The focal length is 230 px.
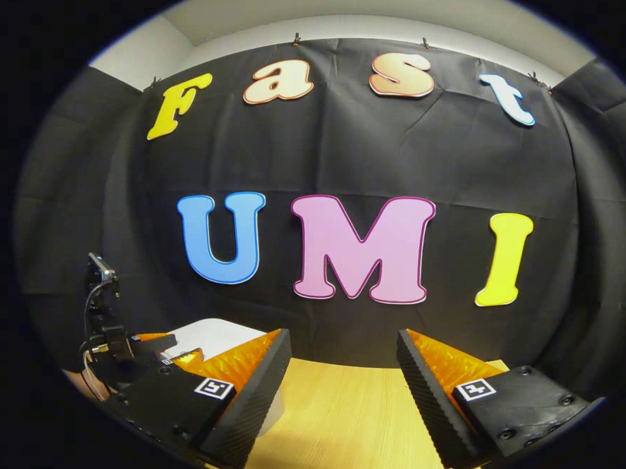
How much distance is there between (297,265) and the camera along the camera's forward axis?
64.5 centimetres

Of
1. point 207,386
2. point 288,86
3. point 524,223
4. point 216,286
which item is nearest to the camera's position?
point 207,386

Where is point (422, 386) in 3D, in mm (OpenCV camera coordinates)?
(48, 80, 72)

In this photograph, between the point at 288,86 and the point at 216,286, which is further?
the point at 216,286

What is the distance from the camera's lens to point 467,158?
48.3cm

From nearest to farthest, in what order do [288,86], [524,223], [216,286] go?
[524,223] → [288,86] → [216,286]

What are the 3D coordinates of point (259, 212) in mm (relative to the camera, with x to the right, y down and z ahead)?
(-155, -72, 637)

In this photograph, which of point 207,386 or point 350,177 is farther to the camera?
point 350,177

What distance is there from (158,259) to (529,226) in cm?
131.2

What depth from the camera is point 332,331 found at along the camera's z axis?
2.130 feet

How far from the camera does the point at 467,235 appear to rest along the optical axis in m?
0.505

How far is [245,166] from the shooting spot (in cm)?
61.3

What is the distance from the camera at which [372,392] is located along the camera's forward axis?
1.730 ft

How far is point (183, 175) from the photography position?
2.167 ft

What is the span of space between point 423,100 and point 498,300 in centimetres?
73.8

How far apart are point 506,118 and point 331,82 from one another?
0.586m

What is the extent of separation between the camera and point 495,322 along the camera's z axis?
50.7cm

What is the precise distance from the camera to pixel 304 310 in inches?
26.00

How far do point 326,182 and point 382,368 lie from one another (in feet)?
2.466

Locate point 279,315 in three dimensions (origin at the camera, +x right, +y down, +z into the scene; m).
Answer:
(-0.115, 0.299, 0.688)

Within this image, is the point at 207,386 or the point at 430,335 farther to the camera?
the point at 430,335

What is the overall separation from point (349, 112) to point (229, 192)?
0.432 m

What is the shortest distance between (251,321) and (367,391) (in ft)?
1.531
